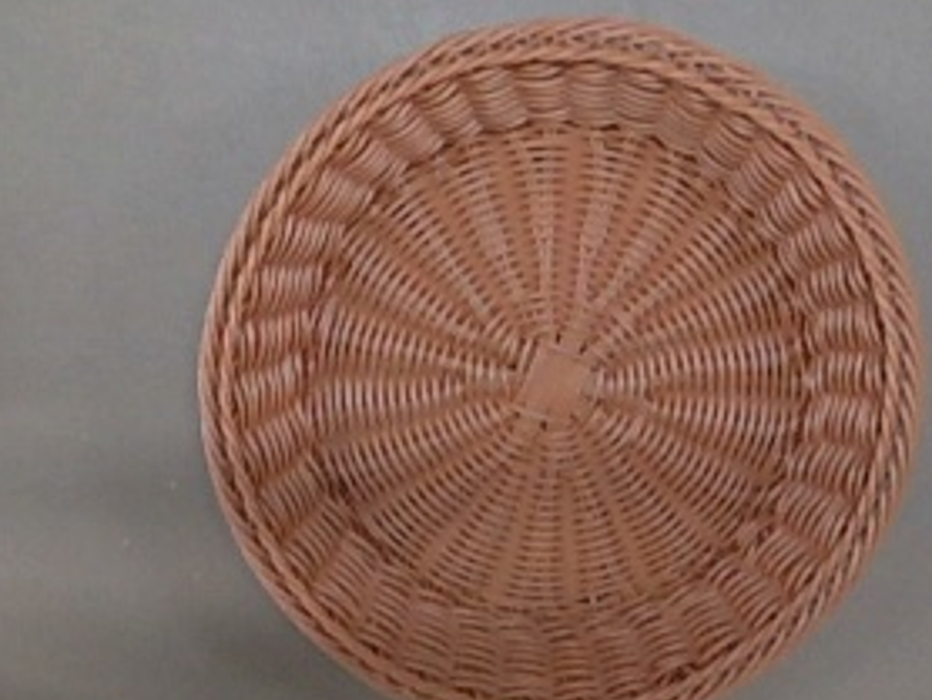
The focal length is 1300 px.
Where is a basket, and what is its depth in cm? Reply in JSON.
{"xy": [561, 356], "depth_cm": 56.9}
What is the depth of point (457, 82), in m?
0.509
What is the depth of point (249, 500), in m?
0.545
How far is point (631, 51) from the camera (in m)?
0.498
